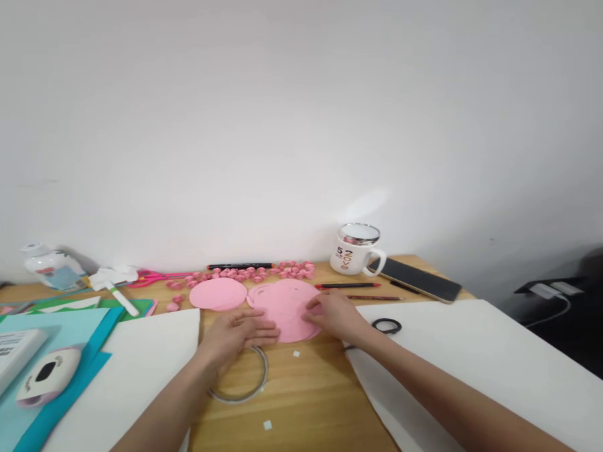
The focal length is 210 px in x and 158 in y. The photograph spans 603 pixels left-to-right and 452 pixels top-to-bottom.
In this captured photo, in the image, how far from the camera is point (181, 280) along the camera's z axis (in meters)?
0.405

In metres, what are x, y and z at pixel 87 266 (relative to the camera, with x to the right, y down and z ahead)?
(-0.442, 0.112, 0.368)

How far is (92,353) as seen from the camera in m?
0.244

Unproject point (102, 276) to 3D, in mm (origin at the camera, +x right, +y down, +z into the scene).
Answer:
(-401, 135, 364)

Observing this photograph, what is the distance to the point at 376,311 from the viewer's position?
1.286ft

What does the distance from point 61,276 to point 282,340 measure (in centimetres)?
42.0

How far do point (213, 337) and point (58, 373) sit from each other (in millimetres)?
197

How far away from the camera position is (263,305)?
375mm

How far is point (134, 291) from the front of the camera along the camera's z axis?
14.63 inches

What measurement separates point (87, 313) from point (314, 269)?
43.8 cm

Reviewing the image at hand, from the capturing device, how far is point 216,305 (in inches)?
14.27

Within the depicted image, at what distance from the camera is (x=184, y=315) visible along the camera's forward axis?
1.072 feet

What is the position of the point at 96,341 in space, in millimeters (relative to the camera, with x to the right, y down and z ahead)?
(-302, 228, 258)

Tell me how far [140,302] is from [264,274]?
0.809 ft

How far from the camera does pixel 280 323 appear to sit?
13.53 inches

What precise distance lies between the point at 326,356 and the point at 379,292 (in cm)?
19.5

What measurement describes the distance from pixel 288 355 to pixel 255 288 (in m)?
0.161

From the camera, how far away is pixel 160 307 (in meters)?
0.346
